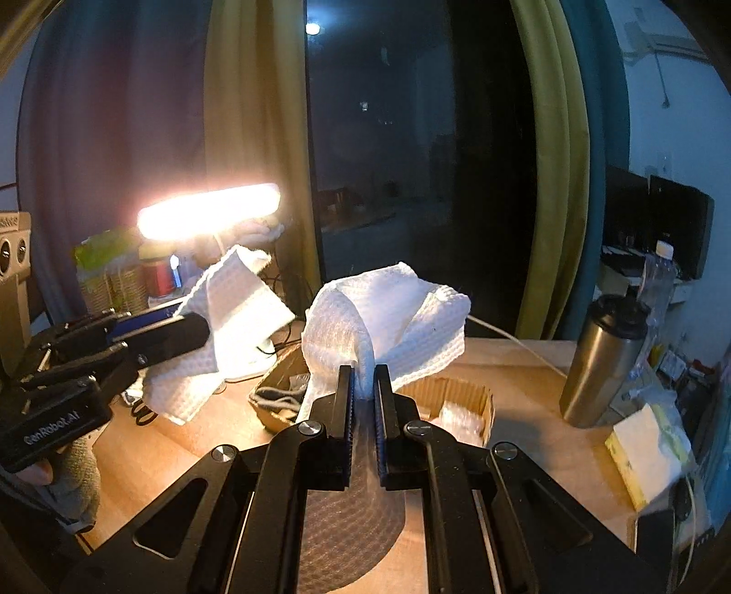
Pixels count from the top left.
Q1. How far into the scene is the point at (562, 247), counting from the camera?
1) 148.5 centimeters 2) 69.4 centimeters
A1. 2

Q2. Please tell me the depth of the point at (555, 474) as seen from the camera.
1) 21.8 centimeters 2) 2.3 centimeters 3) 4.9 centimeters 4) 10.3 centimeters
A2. 1

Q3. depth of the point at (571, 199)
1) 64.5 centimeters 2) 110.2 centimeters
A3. 1

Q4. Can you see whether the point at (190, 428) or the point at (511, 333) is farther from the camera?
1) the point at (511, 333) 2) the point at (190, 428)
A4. 1

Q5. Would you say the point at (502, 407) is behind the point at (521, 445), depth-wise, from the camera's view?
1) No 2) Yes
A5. 2

